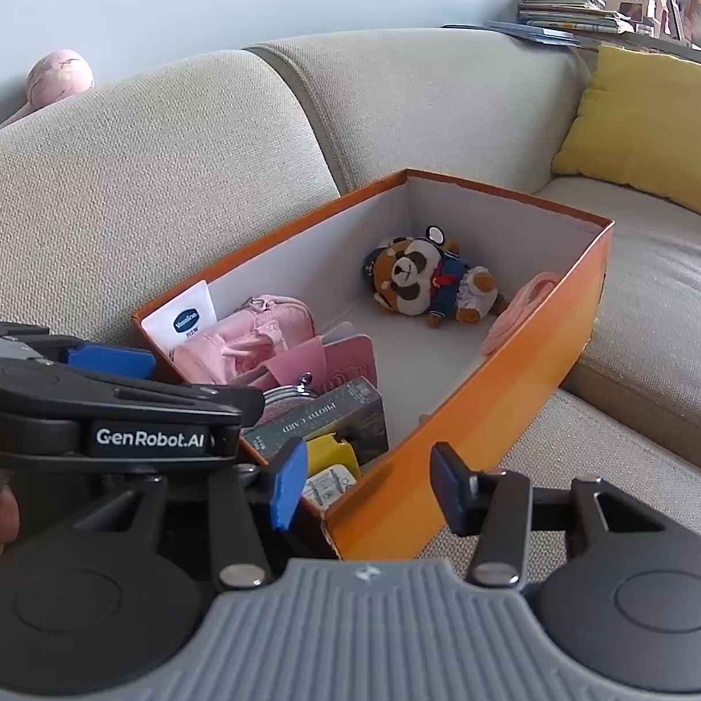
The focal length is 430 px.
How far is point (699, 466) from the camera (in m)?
0.26
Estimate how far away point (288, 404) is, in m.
0.26
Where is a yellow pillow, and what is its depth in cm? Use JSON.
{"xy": [686, 133], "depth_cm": 54.1}
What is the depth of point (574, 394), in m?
0.33
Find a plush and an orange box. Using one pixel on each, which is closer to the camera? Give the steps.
Plush: at (421, 275), depth ≈ 37.0 cm
Orange box: at (516, 221), depth ≈ 33.3 cm
Compare the depths: 33.3 < 37.0
Answer: orange box
